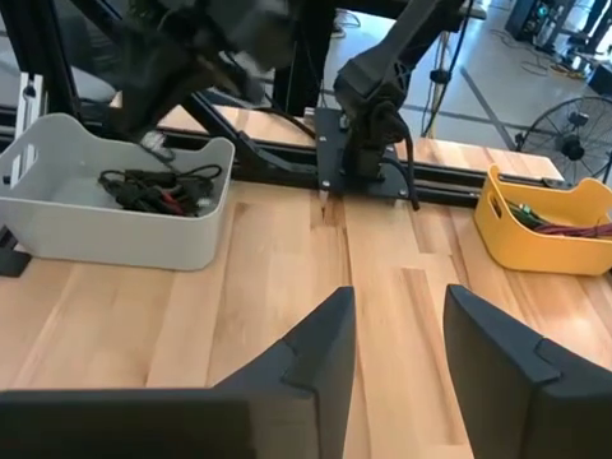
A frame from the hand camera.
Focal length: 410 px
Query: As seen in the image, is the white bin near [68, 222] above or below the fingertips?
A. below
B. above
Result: B
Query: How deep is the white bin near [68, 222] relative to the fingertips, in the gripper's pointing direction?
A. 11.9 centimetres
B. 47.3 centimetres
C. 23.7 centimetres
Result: C
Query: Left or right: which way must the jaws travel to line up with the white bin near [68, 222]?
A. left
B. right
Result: A
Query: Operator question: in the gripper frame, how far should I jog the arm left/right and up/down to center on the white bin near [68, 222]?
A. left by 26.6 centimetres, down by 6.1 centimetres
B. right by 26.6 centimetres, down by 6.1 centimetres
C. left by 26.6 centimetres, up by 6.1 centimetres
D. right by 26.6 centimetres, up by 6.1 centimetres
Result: A
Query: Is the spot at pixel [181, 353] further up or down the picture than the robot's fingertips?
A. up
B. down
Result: B
